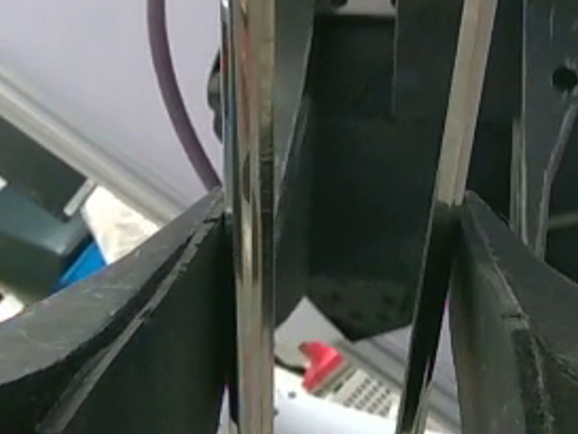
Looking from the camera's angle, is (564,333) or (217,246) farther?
(217,246)

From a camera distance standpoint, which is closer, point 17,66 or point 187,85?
point 187,85

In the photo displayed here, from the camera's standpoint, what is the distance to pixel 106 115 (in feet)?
2.760

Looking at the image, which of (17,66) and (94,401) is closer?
(94,401)

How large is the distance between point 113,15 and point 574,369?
746mm

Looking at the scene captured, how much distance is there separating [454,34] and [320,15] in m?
0.042

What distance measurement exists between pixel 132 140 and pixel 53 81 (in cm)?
9.6

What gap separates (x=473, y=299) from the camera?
10.9cm

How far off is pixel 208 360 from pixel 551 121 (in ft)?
0.421

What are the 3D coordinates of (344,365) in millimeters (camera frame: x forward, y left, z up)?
(877, -58, -149)

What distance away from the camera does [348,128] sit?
259mm

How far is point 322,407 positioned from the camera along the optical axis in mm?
556

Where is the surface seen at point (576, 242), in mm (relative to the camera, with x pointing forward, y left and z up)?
(234, -82, -7)

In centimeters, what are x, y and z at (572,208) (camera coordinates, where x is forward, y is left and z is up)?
(23.4, -8.1, 0.2)

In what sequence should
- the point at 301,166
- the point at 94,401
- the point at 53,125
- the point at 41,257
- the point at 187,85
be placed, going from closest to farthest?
the point at 94,401 < the point at 301,166 < the point at 187,85 < the point at 53,125 < the point at 41,257

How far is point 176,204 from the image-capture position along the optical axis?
2.815ft

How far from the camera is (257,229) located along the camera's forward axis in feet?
0.439

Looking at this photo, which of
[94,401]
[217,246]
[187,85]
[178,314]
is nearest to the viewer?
[94,401]

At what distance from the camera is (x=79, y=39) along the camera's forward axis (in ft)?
2.614

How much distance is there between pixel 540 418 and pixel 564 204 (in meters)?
0.178

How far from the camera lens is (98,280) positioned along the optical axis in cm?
10.7

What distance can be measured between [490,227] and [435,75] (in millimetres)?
138

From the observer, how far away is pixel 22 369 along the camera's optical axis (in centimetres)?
7.8
